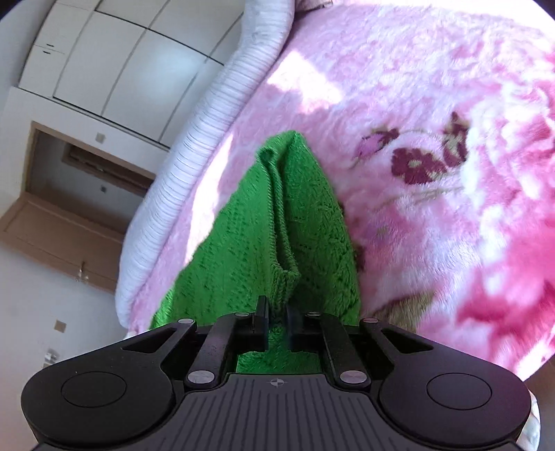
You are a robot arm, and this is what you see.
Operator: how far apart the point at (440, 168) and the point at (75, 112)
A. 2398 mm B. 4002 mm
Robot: A.
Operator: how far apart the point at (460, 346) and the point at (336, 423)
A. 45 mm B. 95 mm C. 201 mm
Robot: B.
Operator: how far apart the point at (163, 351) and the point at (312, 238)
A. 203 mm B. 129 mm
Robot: B.
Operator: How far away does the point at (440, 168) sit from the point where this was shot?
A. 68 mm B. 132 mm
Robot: B.
